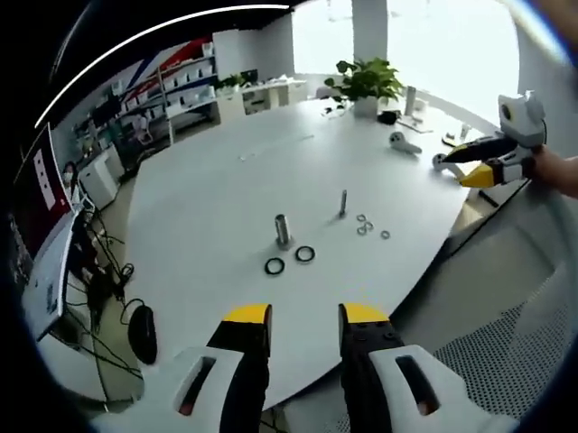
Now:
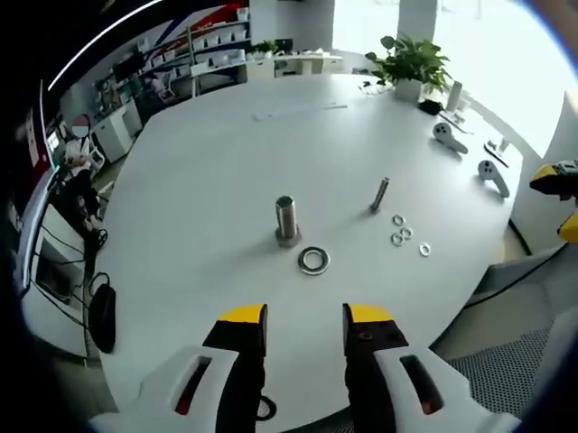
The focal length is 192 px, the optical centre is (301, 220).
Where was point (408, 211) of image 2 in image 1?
[369, 210]
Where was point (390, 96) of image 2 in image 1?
[350, 115]
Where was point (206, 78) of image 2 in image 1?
[180, 117]
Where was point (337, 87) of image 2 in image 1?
[303, 117]
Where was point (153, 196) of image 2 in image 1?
[170, 230]
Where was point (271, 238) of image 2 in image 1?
[273, 245]
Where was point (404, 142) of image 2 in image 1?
[363, 156]
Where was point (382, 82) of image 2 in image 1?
[341, 106]
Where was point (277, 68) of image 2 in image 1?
[246, 99]
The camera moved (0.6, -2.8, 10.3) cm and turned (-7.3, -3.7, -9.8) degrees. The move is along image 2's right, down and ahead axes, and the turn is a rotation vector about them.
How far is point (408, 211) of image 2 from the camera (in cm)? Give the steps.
Match in image 1: (369, 210)
Lens distortion: too large to triangulate
Depth: about 26.4 cm
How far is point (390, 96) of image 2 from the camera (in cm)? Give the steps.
Match in image 1: (350, 115)
Lens distortion: too large to triangulate
Depth: about 68.5 cm
